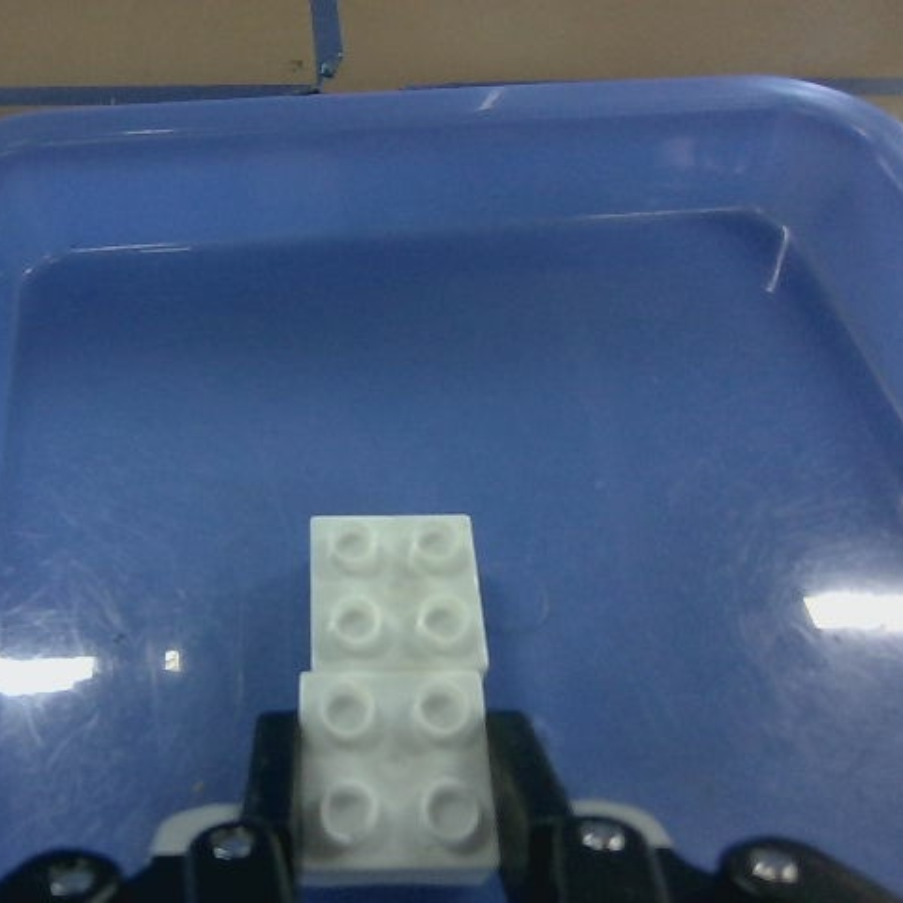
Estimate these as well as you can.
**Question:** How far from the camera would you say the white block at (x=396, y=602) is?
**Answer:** 16.5 cm

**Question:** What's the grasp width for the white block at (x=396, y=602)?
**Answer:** 3.2 cm

